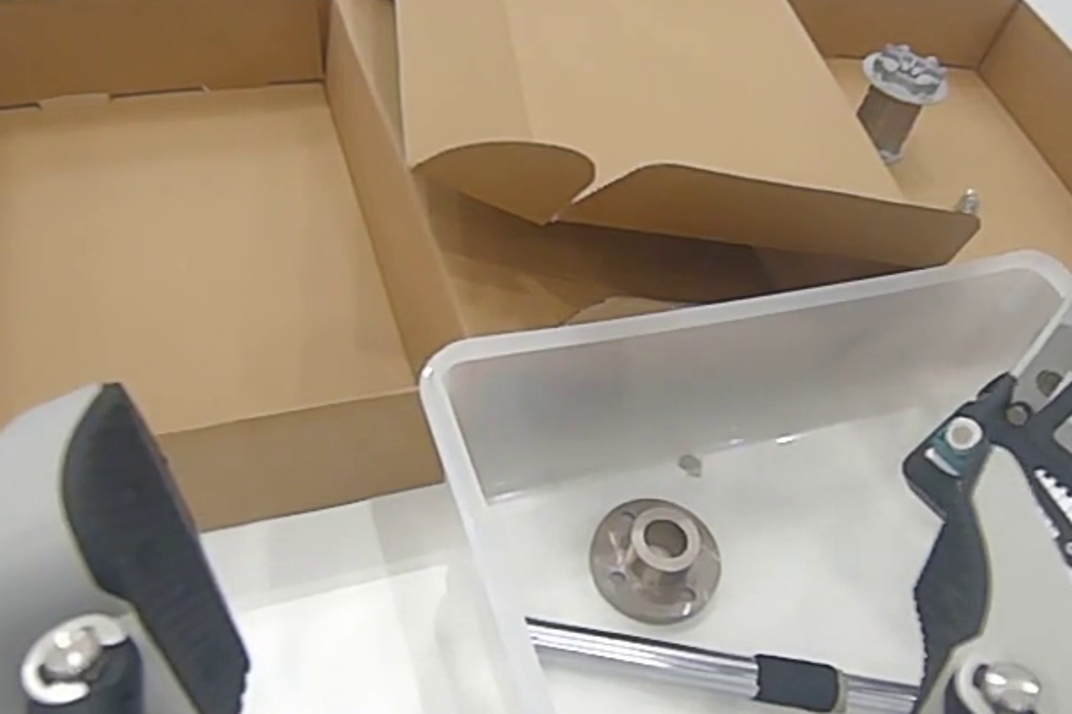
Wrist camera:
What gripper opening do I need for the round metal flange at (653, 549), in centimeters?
Around 6 cm across.

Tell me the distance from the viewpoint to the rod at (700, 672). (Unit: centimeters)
Approximately 34 cm.

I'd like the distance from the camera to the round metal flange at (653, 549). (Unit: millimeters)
It's 374 mm away.

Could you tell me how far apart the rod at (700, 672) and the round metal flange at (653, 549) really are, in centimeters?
It's about 6 cm.

